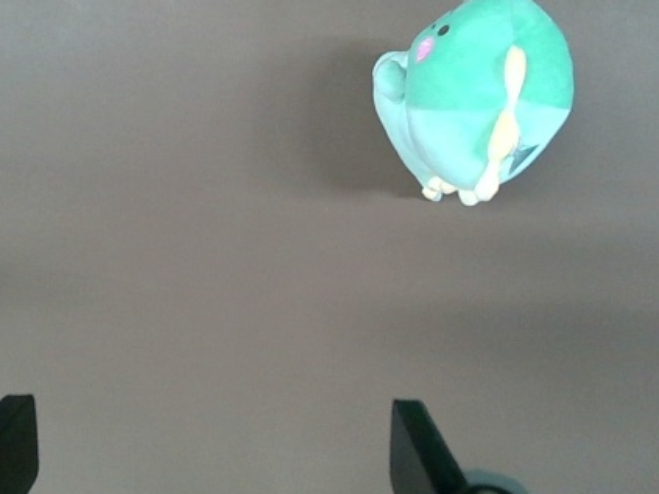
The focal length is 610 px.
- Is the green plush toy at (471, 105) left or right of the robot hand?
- Right
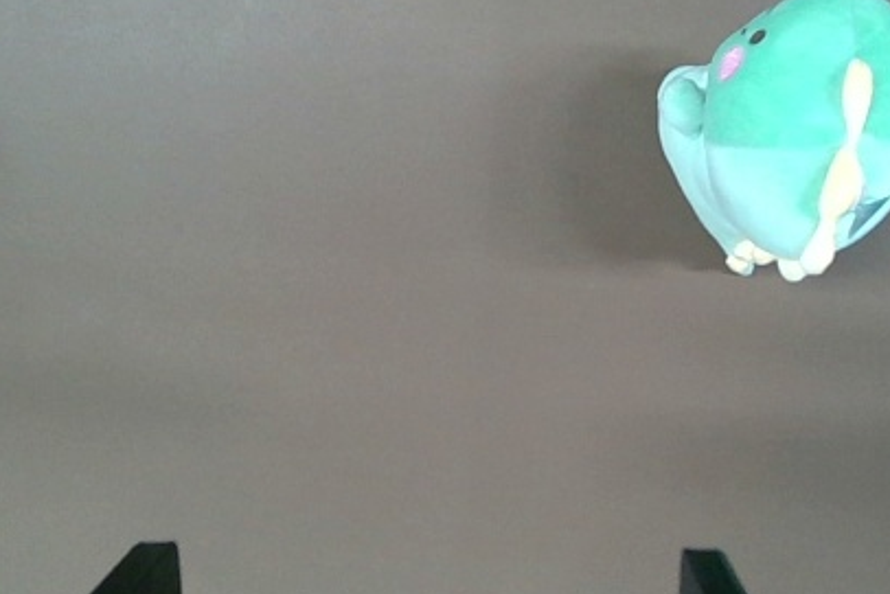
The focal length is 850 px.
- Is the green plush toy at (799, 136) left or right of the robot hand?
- Right
